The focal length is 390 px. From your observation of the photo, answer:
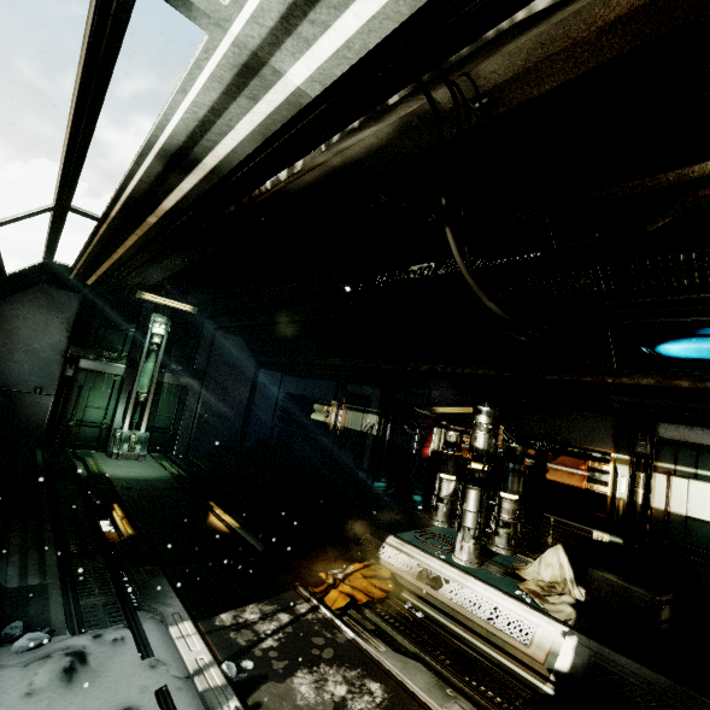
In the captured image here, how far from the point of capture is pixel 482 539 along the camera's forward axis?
19.3ft

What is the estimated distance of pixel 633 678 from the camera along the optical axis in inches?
153

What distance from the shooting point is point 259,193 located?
13.7 feet

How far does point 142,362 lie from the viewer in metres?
10.7

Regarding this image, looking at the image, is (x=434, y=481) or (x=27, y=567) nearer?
(x=27, y=567)

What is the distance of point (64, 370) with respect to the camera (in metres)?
9.96

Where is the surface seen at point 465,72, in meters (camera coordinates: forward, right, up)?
(2.41, 0.69, 1.76)

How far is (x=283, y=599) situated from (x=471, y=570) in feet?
9.00

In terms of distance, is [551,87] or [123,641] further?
[123,641]

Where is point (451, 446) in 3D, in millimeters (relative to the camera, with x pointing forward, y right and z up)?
(6481, 1610, -1538)

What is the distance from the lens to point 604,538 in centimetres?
588

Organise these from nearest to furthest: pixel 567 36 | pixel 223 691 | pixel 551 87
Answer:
1. pixel 567 36
2. pixel 551 87
3. pixel 223 691

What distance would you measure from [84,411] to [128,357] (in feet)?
5.79

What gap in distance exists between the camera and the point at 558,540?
6463 millimetres

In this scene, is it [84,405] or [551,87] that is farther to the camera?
[84,405]

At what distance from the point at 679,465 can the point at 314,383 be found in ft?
29.9

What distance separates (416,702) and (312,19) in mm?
4950

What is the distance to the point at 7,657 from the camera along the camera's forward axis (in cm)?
304

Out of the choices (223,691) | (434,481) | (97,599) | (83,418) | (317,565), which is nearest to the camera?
(223,691)

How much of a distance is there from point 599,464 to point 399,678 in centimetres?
450

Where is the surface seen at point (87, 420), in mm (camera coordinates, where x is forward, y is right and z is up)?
(10291, -7191, -1750)

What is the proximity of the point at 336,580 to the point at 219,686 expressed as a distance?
2.23 metres

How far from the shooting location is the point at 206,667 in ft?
11.0
